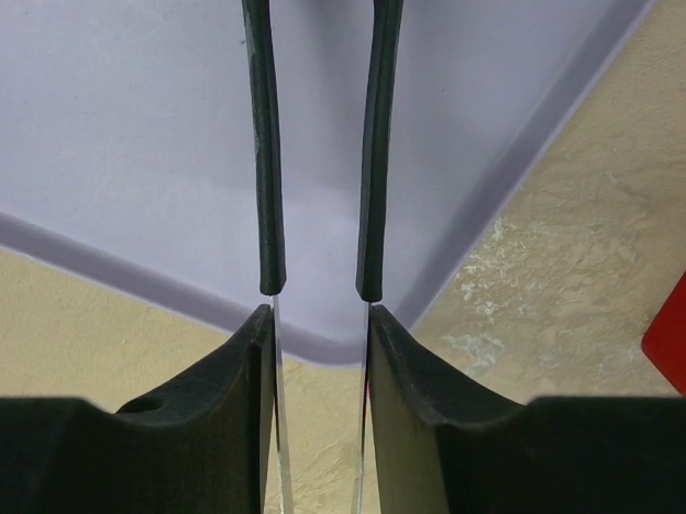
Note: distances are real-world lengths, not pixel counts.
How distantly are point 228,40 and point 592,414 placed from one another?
159 millimetres

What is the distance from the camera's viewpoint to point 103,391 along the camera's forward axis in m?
0.233

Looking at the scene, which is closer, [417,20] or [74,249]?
[417,20]

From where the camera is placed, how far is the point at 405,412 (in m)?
0.067

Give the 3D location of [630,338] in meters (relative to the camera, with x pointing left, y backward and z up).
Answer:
(-0.139, -0.233, -0.040)

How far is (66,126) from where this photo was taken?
0.552ft

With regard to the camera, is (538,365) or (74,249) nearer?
(74,249)

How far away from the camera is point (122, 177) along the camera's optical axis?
178 millimetres

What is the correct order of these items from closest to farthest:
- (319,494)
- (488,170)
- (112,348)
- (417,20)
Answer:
(417,20)
(488,170)
(112,348)
(319,494)

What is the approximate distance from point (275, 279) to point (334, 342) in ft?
0.316

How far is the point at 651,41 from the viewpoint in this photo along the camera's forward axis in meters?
0.168

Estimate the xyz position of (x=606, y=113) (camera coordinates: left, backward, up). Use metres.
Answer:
(-0.097, -0.179, 0.053)

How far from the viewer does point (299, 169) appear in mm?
181

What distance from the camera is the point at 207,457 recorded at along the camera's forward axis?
5.4cm

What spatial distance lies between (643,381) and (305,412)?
0.574 ft

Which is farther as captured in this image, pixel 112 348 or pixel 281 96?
pixel 112 348

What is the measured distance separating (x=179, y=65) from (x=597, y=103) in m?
0.150

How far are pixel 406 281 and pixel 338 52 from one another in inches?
3.78

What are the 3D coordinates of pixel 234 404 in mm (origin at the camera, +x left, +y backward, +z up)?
(17, -75, -24)

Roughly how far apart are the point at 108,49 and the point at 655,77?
0.191 metres

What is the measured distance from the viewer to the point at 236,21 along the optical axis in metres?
0.155

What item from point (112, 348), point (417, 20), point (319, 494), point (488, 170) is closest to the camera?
point (417, 20)

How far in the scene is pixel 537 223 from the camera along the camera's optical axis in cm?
20.0
